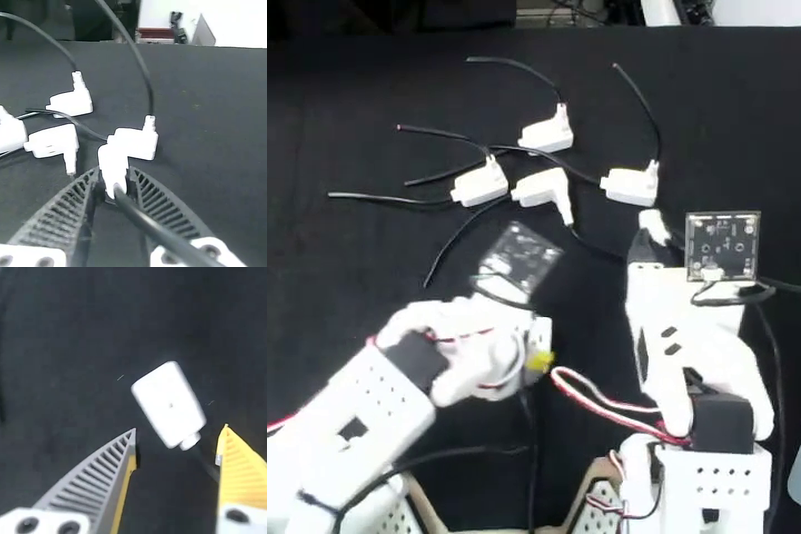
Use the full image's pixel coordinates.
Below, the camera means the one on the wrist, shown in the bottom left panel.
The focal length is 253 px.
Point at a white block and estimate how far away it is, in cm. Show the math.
Position in the image: (168, 403)
Edges: (149, 422), (195, 394)
Size in the image = √((195 - 149)² + (422 - 394)²) = 54 px
Actual size ≈ 3.9 cm
Depth = focal length · actual size / size in the image = 253 · 3.9 / 54 = 18.3 cm
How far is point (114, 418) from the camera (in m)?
0.185
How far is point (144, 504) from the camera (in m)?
0.180
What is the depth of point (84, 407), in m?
0.184
